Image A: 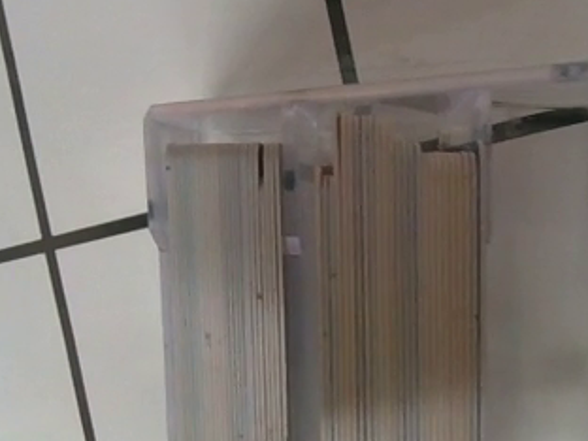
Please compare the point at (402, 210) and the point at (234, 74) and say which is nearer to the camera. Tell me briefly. The point at (402, 210), by the look of it.
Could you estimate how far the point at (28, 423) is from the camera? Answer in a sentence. It's roughly 8.8 inches from the lens.
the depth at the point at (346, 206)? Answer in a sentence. The point at (346, 206) sits about 4.1 inches away.
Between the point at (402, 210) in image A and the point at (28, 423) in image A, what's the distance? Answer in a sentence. My estimate is 6.5 inches.
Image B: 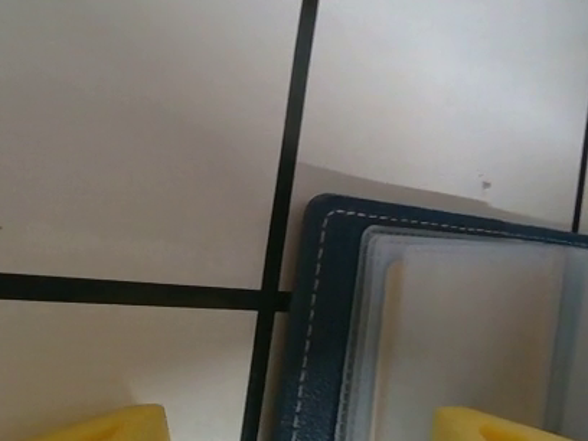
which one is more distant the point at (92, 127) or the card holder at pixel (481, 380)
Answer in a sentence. The more distant is the card holder at pixel (481, 380).
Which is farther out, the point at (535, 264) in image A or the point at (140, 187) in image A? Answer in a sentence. The point at (140, 187) in image A is further away.
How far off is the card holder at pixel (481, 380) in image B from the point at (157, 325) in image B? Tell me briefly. About 3.0 inches.
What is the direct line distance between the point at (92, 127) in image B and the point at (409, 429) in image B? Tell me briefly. Around 3.4 inches.
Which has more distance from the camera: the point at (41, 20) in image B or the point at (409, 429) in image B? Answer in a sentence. The point at (409, 429) in image B is the farther one.
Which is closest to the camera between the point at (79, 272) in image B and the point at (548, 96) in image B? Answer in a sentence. The nearer one is the point at (79, 272) in image B.
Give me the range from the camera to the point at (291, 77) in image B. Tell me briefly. 4.3 inches from the camera.
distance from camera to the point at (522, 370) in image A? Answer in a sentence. The camera is 6.2 inches from the point at (522, 370) in image A.
